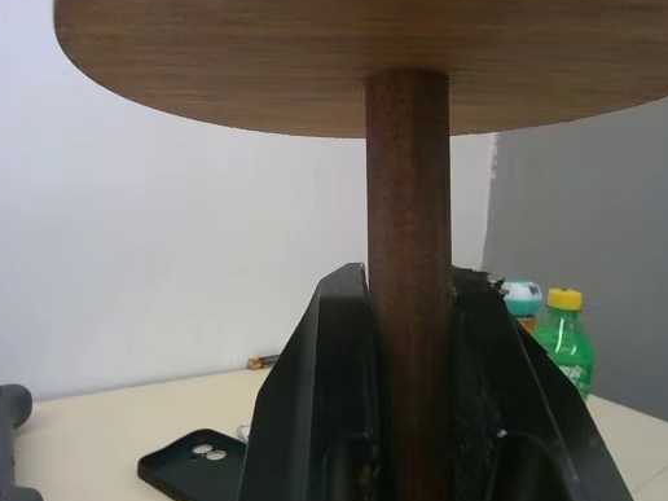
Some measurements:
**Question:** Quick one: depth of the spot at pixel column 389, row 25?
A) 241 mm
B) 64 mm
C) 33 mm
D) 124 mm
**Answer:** B)

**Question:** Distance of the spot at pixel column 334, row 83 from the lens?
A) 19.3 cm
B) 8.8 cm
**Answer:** B)

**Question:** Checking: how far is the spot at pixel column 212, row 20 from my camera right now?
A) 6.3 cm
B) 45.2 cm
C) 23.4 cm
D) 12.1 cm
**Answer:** A)

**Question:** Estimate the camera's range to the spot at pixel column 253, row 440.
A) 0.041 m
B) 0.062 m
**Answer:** B)

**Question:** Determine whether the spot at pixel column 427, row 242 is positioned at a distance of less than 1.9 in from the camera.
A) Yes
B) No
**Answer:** B)

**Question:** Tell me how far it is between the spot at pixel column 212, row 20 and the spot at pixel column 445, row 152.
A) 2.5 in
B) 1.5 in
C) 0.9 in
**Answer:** B)

